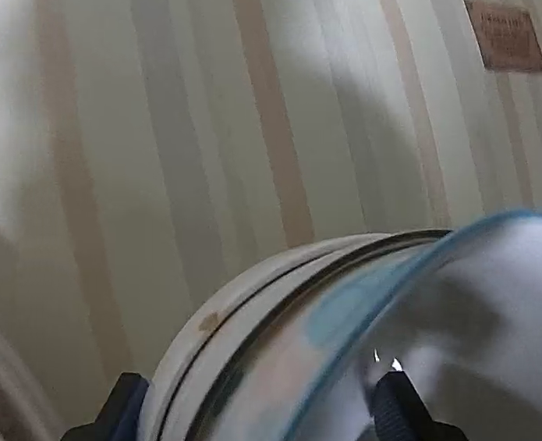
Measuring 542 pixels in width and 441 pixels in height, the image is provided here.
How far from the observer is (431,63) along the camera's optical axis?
247 millimetres

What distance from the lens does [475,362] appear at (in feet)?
0.430

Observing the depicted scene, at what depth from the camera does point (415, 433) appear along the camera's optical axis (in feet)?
0.291

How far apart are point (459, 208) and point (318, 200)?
89 millimetres

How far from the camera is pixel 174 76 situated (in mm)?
188

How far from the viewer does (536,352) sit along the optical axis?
0.390ft

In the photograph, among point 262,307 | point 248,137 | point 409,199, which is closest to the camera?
point 262,307

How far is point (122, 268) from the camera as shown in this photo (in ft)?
0.576

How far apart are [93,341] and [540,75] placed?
324 millimetres

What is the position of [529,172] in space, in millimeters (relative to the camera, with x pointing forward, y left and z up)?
(278, -168, 33)

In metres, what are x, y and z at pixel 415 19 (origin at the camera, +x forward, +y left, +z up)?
(0.245, -0.081, 0.114)

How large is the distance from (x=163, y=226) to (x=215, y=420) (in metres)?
0.114

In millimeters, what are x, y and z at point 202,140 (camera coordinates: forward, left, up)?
(192, 28, 33)

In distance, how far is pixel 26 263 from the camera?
161mm

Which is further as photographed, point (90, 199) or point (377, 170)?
point (377, 170)

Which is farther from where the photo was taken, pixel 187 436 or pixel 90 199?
pixel 90 199

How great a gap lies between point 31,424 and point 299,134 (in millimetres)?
157

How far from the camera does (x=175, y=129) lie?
187mm

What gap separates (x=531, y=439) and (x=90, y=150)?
0.185 meters

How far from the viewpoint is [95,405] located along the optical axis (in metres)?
0.167

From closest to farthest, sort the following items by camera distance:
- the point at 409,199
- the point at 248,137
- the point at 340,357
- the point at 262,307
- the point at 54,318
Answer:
1. the point at 340,357
2. the point at 262,307
3. the point at 54,318
4. the point at 248,137
5. the point at 409,199

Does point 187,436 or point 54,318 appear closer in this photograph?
point 187,436

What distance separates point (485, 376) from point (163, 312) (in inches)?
4.71
